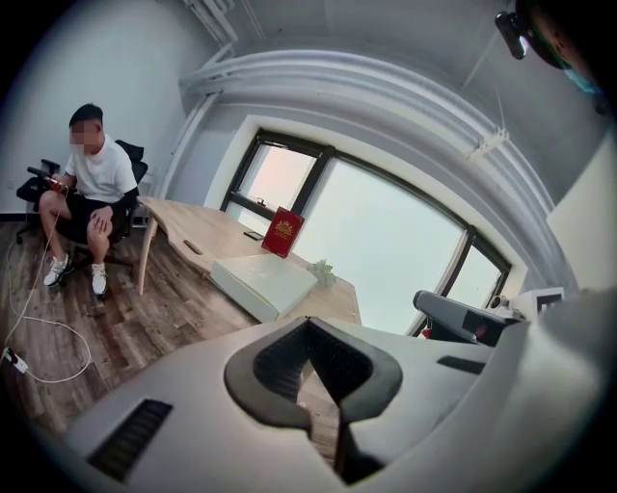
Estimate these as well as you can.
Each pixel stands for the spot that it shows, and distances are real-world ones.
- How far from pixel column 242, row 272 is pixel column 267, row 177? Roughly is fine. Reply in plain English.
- Straight-line distance, pixel column 267, row 177 to pixel column 242, row 272: 147 cm.
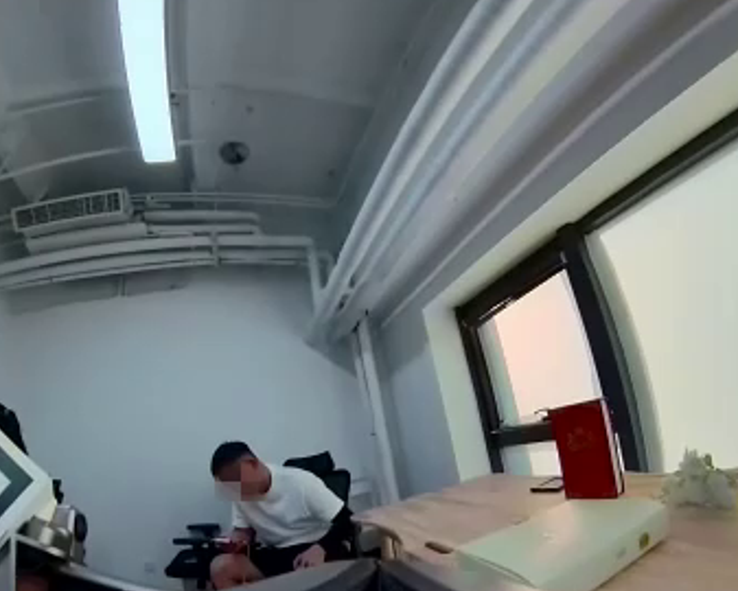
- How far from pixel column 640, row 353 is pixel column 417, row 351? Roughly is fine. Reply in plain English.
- Straight-line distance, pixel column 417, row 351 to pixel column 640, row 353: 135 cm.
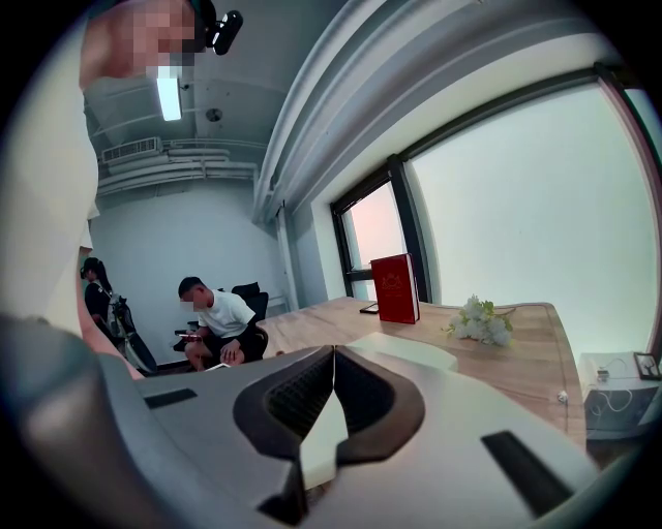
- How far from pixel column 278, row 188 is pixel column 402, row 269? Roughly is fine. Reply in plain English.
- Straight-line distance, pixel column 402, row 269 to pixel column 278, row 188: 158 cm.
